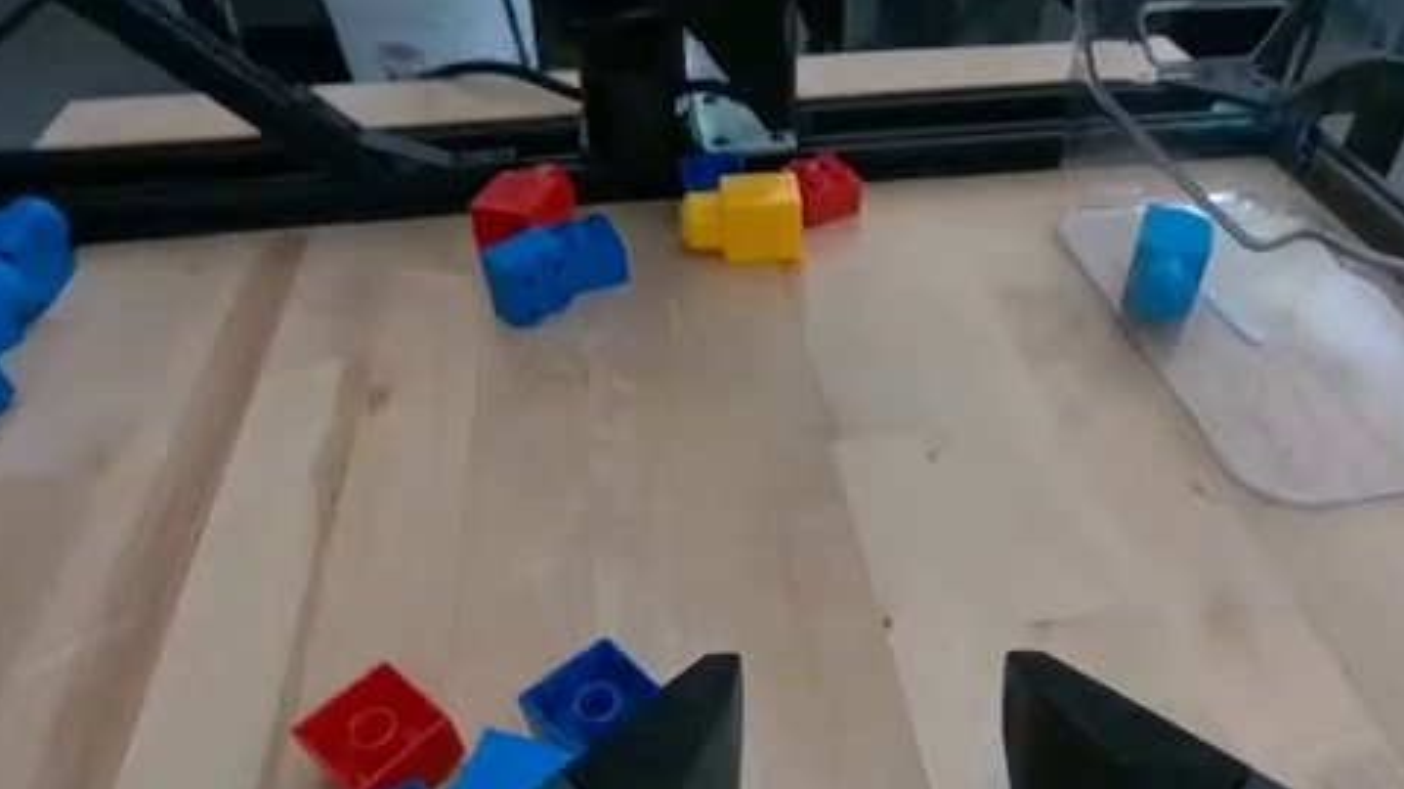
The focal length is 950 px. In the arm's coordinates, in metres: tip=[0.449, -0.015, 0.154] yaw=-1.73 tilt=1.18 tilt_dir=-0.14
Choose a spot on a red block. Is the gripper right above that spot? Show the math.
Red block: at (376, 737)
Spot straight below the gripper: below the picture
Error right in the picture ≈ -0.131 m
Error up in the picture ≈ 0.087 m
Picture right, in the arm's axes = (cos(yaw), sin(yaw)) = (cos(-1.73), sin(-1.73)) = (-0.159, -0.987)
Picture up, in the arm's axes = (-sin(yaw), cos(yaw)) = (0.987, -0.159)
Move = error right × picture right + error up × picture up = -0.131 × (-0.159, -0.987) + 0.087 × (0.987, -0.159) = (0.107, 0.115) m
New position = tip + move = (0.449, -0.015) + (0.107, 0.115) = (0.556, 0.100) m
Distance to move = √(0.107² + 0.115²) = 0.157 m
Lined up (within 0.02 m)? 0.157 ≥ 0.02, so no
